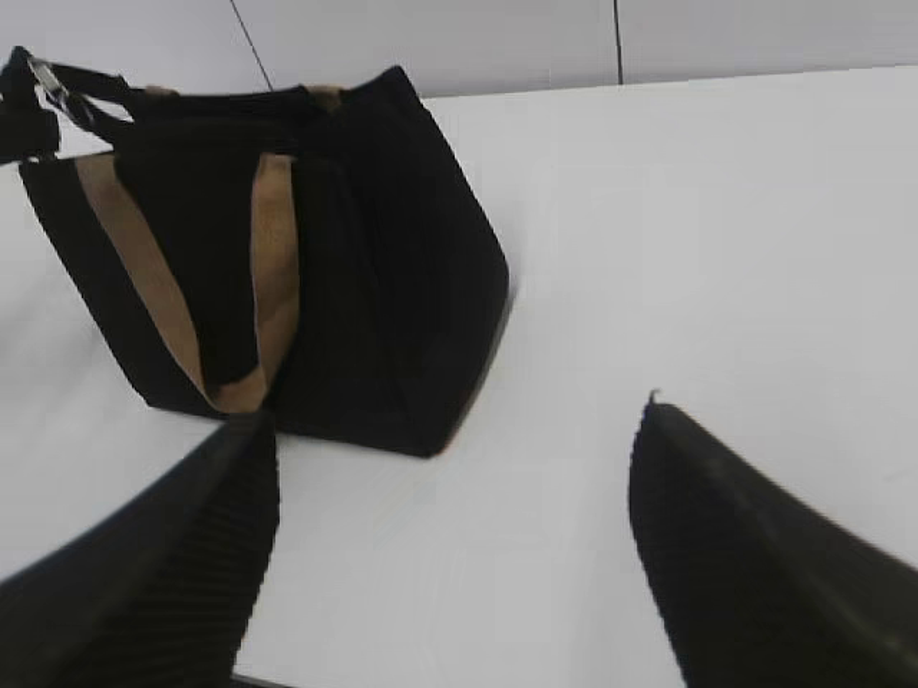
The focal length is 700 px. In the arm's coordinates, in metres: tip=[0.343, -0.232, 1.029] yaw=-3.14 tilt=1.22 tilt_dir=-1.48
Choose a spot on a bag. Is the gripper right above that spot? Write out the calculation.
Bag: at (289, 244)
Spot straight below the gripper: below the picture
Offset right in the picture: about -0.107 m
Offset up in the picture: about 0.212 m
Picture right, in the arm's axes = (cos(yaw), sin(yaw)) = (cos(-3.14), sin(-3.14)) = (-1.000, -0.002)
Picture up, in the arm's axes = (-sin(yaw), cos(yaw)) = (0.002, -1.000)
Move = offset right * picture right + offset up * picture up = -0.107 * (-1.000, -0.002) + 0.212 * (0.002, -1.000) = (0.107, -0.212) m
Goal = tip + move = (0.343, -0.232) + (0.107, -0.212) = (0.450, -0.444) m
Distance to move = sqrt(0.107^2 + (-0.212)^2) = 0.237 m
Lined up (within 0.02 m)? 0.237 >= 0.02, so no
